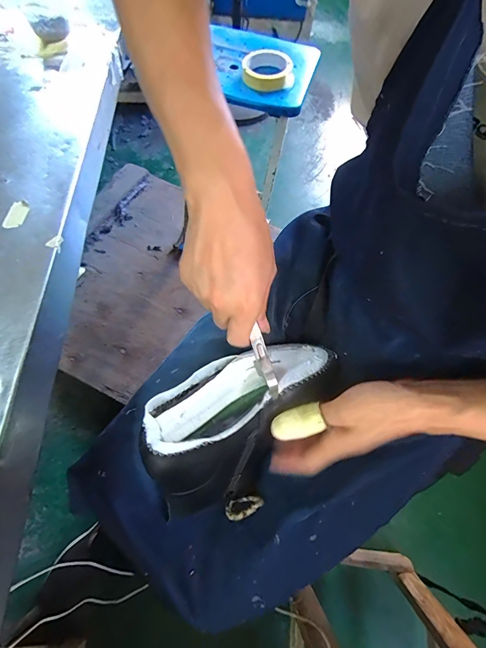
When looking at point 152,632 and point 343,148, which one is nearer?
point 152,632

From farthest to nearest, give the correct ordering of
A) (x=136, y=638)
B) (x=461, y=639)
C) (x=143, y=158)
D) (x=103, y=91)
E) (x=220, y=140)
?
(x=143, y=158) → (x=136, y=638) → (x=461, y=639) → (x=103, y=91) → (x=220, y=140)

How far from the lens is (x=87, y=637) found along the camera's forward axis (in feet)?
2.34

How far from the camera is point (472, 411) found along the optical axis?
0.27 m

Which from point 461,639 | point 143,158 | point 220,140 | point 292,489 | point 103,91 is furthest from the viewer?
point 143,158

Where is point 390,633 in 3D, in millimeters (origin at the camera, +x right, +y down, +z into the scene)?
(339, 713, 750)

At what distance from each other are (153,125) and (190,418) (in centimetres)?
158.6

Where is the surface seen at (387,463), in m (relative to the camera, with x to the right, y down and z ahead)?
(0.165, 0.160, 0.373)

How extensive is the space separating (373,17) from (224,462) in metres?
0.40

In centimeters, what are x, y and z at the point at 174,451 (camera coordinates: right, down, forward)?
(-6.6, 12.1, 30.9)

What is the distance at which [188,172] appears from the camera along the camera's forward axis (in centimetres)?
26.0

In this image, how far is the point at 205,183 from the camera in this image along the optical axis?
258 mm

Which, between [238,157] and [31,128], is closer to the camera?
[238,157]

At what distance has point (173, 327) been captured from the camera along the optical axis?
0.96 m

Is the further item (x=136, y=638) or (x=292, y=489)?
(x=136, y=638)

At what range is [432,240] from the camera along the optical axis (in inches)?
9.74

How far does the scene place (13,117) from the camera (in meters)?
0.44

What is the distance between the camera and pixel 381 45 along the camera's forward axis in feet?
0.78

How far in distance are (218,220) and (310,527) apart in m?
0.35

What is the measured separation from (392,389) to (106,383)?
29.80 inches

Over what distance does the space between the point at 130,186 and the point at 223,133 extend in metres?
1.05

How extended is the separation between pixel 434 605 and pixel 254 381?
2.188ft

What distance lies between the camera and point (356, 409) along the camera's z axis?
297 mm
